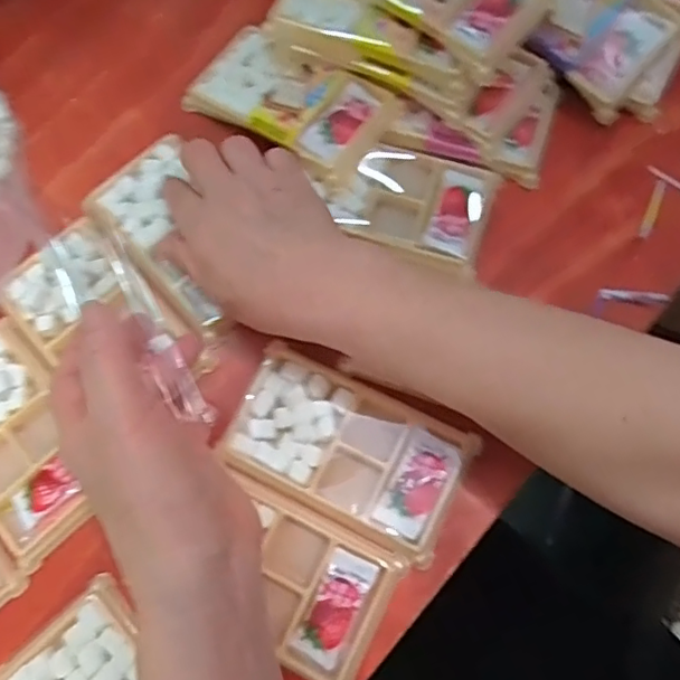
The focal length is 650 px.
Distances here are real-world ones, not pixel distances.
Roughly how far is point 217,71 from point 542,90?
0.728 feet

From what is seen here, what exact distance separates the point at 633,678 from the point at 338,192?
37.3cm

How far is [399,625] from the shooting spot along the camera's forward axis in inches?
13.83

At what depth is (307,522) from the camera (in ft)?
1.186

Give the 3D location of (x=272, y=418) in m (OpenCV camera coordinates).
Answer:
(-0.040, 0.046, 0.381)

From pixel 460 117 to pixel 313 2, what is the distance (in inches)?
4.71

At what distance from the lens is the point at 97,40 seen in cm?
48.7

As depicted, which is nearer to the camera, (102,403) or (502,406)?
(102,403)

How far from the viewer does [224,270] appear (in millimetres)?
347

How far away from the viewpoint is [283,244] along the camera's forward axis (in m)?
0.332

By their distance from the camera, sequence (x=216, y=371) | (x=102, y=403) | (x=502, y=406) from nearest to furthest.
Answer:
(x=102, y=403) < (x=502, y=406) < (x=216, y=371)

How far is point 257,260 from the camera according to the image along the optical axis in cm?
33.3

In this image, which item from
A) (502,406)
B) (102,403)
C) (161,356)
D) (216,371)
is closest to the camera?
(102,403)

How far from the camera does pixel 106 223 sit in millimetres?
423

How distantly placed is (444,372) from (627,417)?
80mm

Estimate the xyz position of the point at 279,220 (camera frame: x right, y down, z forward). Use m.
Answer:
(-0.032, -0.063, 0.345)

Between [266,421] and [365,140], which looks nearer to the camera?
[266,421]

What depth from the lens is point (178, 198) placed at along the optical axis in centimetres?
39.0

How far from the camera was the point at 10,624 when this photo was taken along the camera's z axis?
361 mm

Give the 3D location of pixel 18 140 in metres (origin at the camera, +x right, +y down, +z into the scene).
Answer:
(-0.224, -0.139, 0.451)

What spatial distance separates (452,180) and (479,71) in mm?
67

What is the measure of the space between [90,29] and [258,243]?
0.932 feet

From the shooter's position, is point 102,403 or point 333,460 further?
point 333,460
